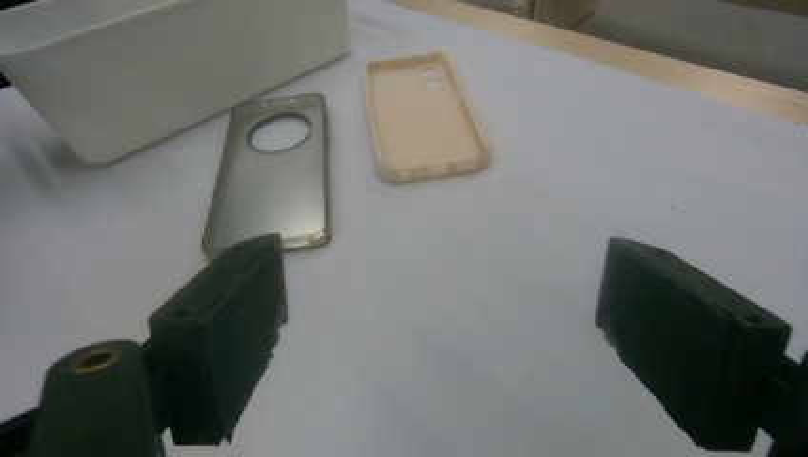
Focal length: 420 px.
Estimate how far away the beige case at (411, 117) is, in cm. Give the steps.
Actual size: about 8.4 cm
Endpoints: (369, 124), (471, 109)
Apparent size = sqrt((471 - 369)^2 + (124 - 109)^2) = 103 px
Distance from the camera = focal length * actual size / apparent size = 420 * 8.4 / 103 = 34.3 cm
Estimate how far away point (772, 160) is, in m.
0.279
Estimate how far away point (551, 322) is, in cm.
21.2
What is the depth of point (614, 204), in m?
0.263
